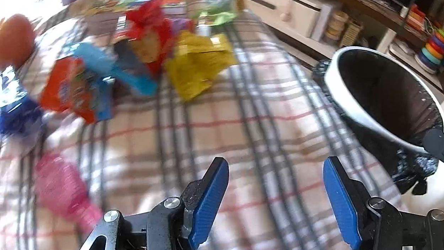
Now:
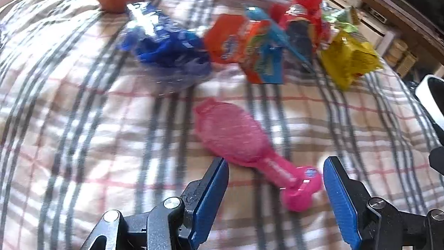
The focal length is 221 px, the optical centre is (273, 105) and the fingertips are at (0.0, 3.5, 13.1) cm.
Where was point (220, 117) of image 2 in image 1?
[47, 172]
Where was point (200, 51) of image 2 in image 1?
[28, 113]
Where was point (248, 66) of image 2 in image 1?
[80, 107]
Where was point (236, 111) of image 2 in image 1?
[57, 164]
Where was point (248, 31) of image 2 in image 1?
[72, 72]
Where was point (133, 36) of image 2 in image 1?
out of view
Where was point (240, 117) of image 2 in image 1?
[59, 170]
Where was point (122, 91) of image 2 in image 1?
[5, 155]
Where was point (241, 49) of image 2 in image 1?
[71, 92]
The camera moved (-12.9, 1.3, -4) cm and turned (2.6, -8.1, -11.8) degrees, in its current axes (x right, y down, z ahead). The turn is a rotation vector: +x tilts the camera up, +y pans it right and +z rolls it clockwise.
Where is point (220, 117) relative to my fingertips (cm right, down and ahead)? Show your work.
Match in image 1: (47, 172)
Lens distortion: too large to triangulate
Depth ≈ 15.4 cm
Right of the camera = (x − centre x) × depth / focal length = (220 − 273) × 15.4 / 221 = -3.7 cm
Down from the camera = (y − centre y) × depth / focal length = (117 − 105) × 15.4 / 221 = 0.8 cm
Offset = (right, down, depth) − fingertips = (-3.7, 0.8, 15.4) − (0.0, 3.5, 13.1) = (-3.7, -2.7, 2.3) cm
Would closing now pinch that exact spot? no
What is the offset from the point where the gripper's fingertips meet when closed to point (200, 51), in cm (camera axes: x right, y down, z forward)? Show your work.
Match in image 1: (28, 113)
Lens distortion: too large to triangulate
Depth ≈ 15.8 cm
Right of the camera ≈ -5.6 cm
Down from the camera ≈ -4.1 cm
Offset = (right, down, depth) − fingertips = (-5.6, -4.1, 15.8) − (0.0, 3.5, 13.1) = (-5.6, -7.6, 2.7) cm
Would closing now pinch that exact spot? no
